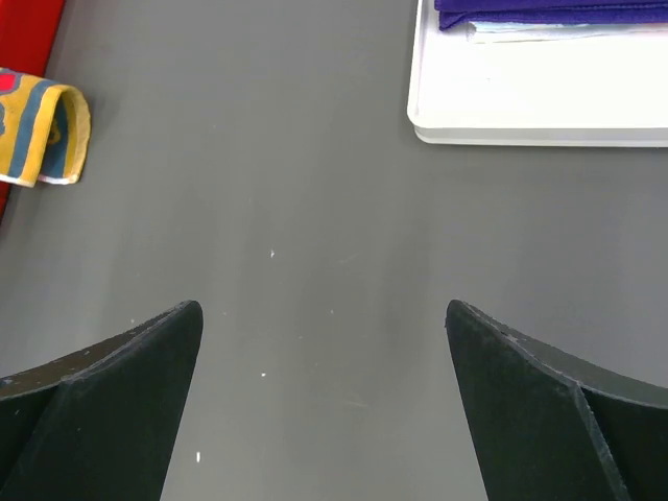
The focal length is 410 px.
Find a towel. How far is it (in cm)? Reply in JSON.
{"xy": [45, 117], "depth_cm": 41.8}
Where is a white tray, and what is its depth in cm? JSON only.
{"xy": [586, 91], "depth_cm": 31.2}
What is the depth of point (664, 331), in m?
0.281
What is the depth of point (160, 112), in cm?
45.0
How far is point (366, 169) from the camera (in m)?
0.368
